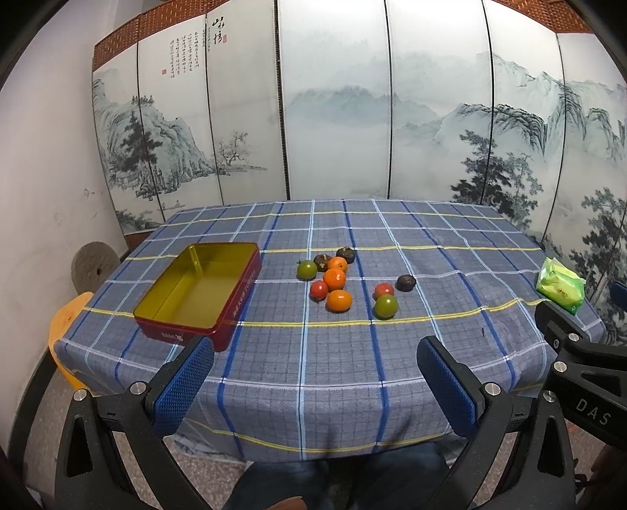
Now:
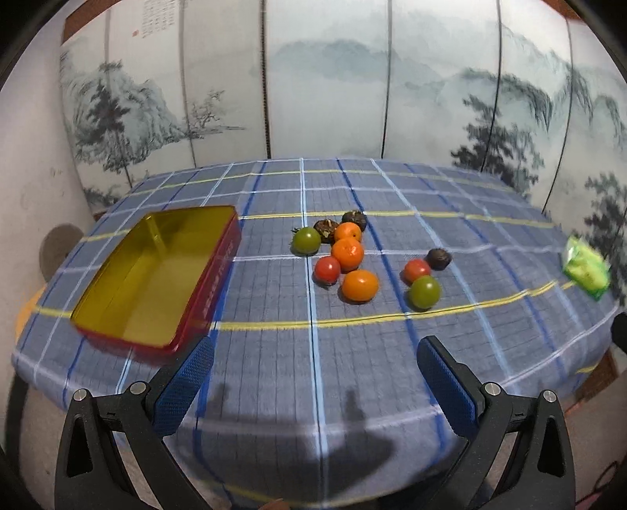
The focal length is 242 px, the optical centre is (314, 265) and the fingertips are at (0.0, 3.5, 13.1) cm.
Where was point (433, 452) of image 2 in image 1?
[378, 413]
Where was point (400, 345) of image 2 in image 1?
[362, 340]
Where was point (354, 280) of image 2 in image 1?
[335, 296]
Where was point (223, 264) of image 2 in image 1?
[248, 284]
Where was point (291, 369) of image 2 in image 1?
[287, 351]
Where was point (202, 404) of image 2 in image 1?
[227, 368]
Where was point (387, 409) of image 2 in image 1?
[346, 379]
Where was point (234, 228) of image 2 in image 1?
[256, 260]
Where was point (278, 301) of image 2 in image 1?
[283, 310]
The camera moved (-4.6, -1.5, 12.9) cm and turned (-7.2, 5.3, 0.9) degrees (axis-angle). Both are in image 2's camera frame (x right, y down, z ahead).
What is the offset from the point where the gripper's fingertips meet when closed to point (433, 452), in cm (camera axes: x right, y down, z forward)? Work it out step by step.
Same point in image 1: (378, 413)
Lens distortion: too large to triangulate
Depth ≈ 14.0 cm
Right of the camera ≈ 10.1 cm
Down from the camera ≈ 15.9 cm
From the fingertips = (right, down, depth) − fingertips = (10.1, 15.9, 14.0) − (0.0, 3.5, 13.1) = (10.1, 12.4, 0.9) cm
If I closed now, would that point be between the fingertips? no
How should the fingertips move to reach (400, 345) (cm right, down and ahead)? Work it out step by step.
Same point in image 1: (362, 340)
Lens distortion: small
Without the rotation = (362, 340) rotated by (7.2, -5.3, -0.9) degrees = (339, 306)
Disparity in x = 339 − 400 = -61 px
Pixels from centre = 339 − 314 = 25 px
Depth = (focal length × move right − pixels from centre × move ahead) ÷ disparity = (242 × (-4.6) − 25 × 12.9) ÷ (-61) = (-1113.2 − 322.5) ÷ (-61) = -1435.7 ÷ (-61) = 23.5 cm
Right of the camera ≈ 9.1 cm
Down from the camera ≈ 8.4 cm
From the fingertips = (right, down, depth) − fingertips = (9.1, 8.4, 23.5) − (0.0, 3.5, 13.1) = (9.1, 4.9, 10.4) cm
If I closed now, would that point be between the fingertips? no
